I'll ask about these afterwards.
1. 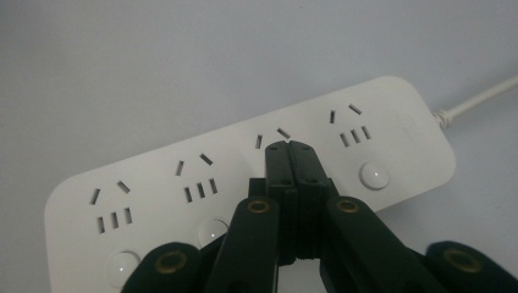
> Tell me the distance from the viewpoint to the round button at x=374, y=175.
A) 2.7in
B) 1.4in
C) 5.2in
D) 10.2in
C
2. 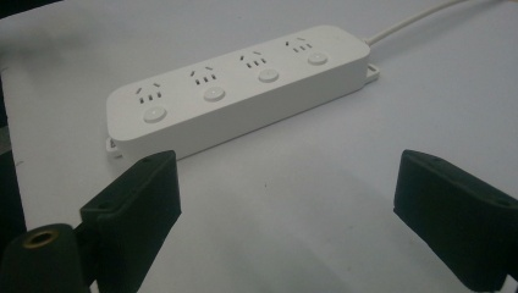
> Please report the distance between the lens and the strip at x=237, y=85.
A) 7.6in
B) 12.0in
A
